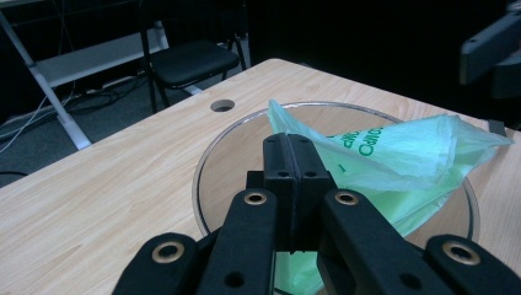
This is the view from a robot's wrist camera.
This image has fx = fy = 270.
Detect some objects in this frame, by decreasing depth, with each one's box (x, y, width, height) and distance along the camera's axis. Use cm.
white desk: [0, 0, 167, 150], 148.9 cm
black folding chair: [139, 0, 101, 112], 115.1 cm
round glass lid: [193, 102, 286, 146], 19.4 cm
green plastic bag: [268, 100, 246, 136], 15.2 cm

